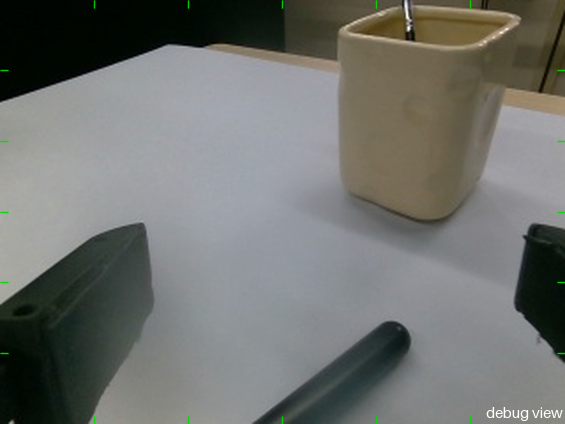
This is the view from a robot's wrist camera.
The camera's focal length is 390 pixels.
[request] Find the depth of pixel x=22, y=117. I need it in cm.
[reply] Roughly 45.5 cm.
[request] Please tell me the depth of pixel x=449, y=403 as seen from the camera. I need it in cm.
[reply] Roughly 15.3 cm.
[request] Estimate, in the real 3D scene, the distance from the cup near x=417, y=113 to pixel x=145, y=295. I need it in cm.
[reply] Roughly 16.4 cm.
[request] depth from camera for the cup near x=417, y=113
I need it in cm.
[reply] Roughly 19.5 cm.
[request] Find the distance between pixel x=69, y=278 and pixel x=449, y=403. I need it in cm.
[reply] Roughly 15.1 cm.
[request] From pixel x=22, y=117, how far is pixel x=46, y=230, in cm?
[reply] Roughly 25.6 cm.
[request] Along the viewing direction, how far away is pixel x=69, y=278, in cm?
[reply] Roughly 6.8 cm.
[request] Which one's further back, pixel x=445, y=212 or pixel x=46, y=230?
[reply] Pixel x=46, y=230.
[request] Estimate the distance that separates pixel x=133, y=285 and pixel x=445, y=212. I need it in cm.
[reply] Roughly 19.9 cm.
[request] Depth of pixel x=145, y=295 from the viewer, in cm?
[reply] Roughly 8.6 cm.
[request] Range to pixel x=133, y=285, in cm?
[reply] Roughly 8.1 cm.
